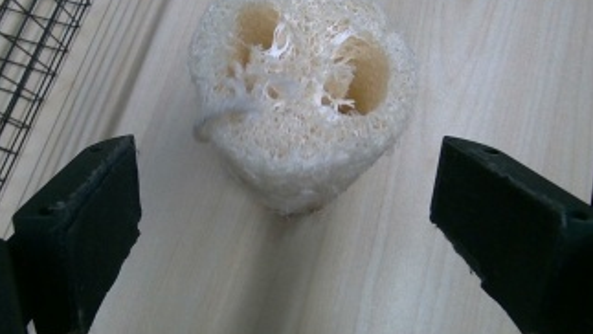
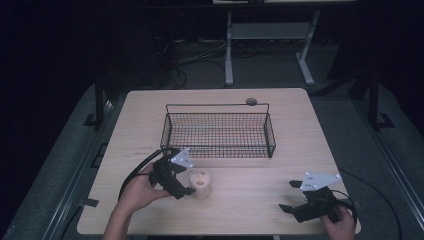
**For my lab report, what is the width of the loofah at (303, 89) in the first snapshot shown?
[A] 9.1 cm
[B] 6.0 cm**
[B]

